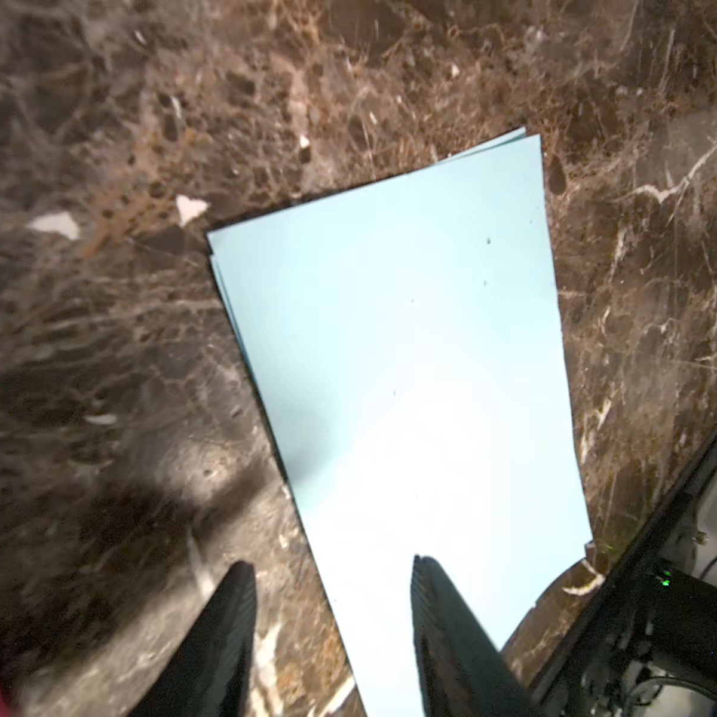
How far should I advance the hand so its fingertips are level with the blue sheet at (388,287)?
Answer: Approximately 6.9 centimetres.
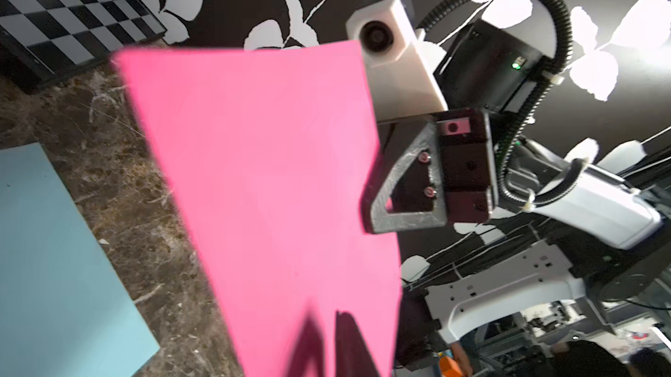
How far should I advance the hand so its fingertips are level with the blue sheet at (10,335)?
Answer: Approximately 7.5 centimetres.
